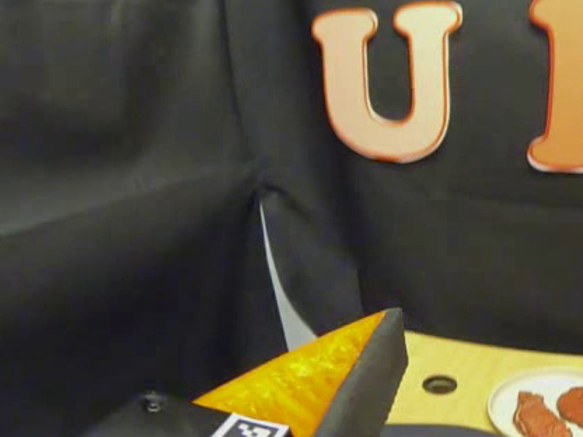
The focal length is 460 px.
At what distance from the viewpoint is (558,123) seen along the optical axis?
0.55 meters

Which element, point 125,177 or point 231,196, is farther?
point 231,196

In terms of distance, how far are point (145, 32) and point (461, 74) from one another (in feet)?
2.10

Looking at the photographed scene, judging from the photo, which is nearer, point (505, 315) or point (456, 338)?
point (505, 315)

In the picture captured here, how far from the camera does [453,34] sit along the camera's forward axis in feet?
2.08

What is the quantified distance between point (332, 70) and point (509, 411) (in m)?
0.77

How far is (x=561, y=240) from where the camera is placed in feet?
2.04

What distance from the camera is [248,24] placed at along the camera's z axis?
97.9 cm

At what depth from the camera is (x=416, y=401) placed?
25.64 inches

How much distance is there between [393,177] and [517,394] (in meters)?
0.49

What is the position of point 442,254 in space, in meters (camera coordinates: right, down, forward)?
(0.273, 0.079, 0.799)

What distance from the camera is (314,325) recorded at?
1.21 m

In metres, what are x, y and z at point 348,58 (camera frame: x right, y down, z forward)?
(0.097, -0.349, 0.817)

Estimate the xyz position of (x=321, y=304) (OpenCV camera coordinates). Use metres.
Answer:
(0.065, 0.254, 1.172)

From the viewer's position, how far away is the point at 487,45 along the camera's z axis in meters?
0.60

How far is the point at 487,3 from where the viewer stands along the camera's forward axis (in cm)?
57.5

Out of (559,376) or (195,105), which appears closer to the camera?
(559,376)

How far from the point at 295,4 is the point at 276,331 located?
0.94 m

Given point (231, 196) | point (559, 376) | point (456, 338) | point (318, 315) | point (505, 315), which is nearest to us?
point (559, 376)

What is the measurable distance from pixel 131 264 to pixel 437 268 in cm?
59.3

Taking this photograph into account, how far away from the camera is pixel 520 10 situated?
538 mm

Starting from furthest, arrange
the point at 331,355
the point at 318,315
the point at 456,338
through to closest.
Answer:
the point at 318,315 → the point at 456,338 → the point at 331,355

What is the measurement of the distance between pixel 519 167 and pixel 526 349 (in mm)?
420
